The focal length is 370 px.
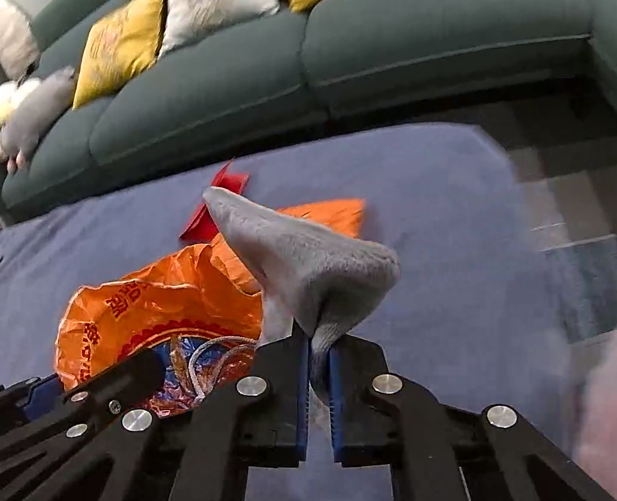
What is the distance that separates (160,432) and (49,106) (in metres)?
1.54

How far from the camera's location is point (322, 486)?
19.7 cm

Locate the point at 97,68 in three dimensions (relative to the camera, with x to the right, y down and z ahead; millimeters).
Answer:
(-761, -630, 1036)

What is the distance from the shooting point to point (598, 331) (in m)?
0.51

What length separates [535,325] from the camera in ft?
0.67

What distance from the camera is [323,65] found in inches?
28.37

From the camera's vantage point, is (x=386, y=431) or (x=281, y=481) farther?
(x=281, y=481)

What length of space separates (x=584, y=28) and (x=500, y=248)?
70.6 centimetres

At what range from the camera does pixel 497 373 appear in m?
0.20

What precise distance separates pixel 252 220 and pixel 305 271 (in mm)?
23

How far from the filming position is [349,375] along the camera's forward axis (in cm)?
8.6

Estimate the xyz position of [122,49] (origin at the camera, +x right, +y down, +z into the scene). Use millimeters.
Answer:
(-646, -675, 1010)

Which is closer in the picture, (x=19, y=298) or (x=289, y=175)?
(x=289, y=175)

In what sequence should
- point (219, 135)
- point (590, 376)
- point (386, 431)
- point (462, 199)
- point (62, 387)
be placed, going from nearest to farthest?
point (386, 431) → point (62, 387) → point (590, 376) → point (462, 199) → point (219, 135)

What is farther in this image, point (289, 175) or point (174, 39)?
point (174, 39)

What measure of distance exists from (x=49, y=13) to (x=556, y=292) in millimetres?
2091

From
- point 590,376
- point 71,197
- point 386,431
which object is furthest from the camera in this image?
point 71,197

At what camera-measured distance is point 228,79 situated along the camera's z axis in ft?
2.60

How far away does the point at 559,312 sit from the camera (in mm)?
205

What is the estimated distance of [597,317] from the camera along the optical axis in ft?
1.73

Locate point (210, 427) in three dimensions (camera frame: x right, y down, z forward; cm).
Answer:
(-2.0, 3.6, 6.7)

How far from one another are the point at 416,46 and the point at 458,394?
69.2 cm

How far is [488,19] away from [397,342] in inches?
27.90
